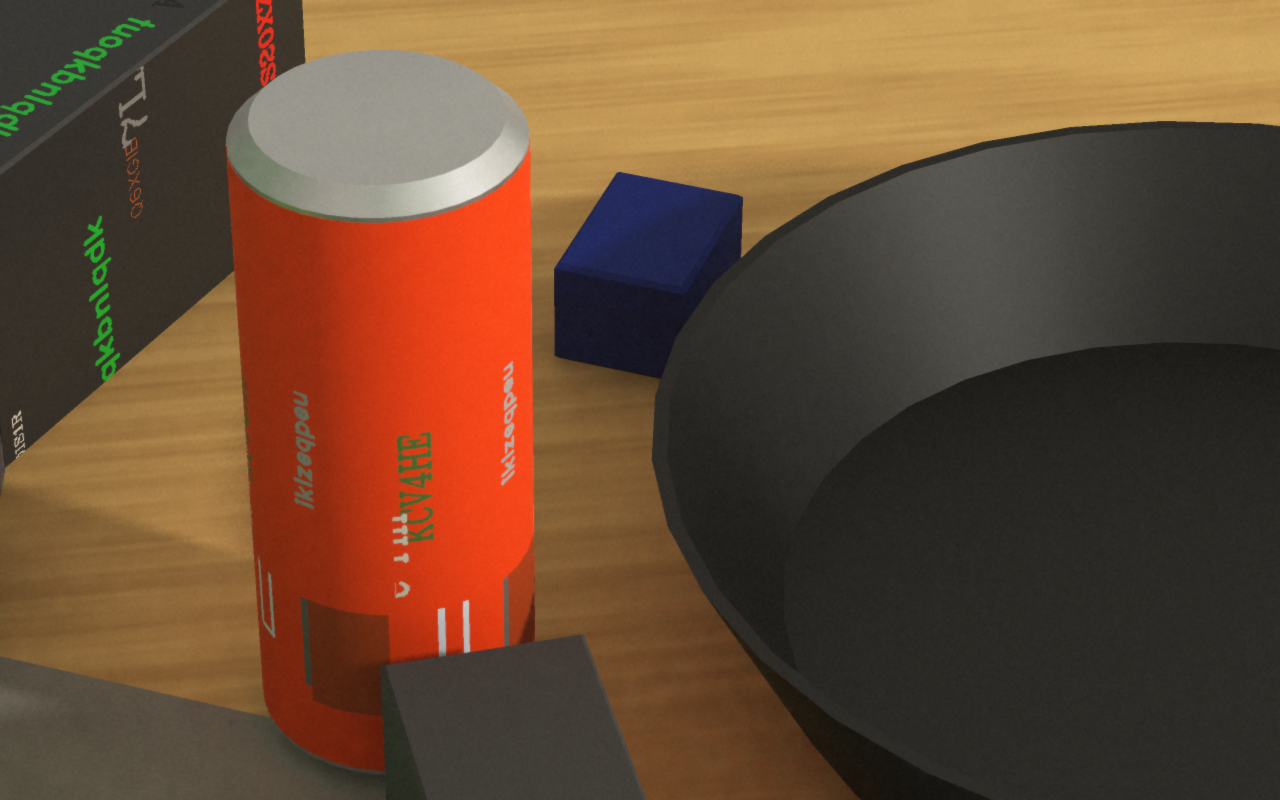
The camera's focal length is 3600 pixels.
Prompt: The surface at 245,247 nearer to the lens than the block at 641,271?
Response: yes

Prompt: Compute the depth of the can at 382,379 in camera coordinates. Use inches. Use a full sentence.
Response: The distance between the lens and the can at 382,379 is 24.7 inches.

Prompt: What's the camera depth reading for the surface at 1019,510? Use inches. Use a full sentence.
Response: From the viewpoint of this photo, the surface at 1019,510 is 29.5 inches away.

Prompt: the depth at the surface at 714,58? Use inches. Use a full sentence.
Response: The photo places the surface at 714,58 at a depth of 35.7 inches.

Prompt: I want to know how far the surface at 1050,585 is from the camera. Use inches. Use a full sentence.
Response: Seen from the camera, the surface at 1050,585 lies at a depth of 28.8 inches.

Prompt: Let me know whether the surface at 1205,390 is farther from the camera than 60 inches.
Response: no

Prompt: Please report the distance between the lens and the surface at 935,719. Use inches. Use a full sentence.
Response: Looking through the camera, the surface at 935,719 is about 27.4 inches away.

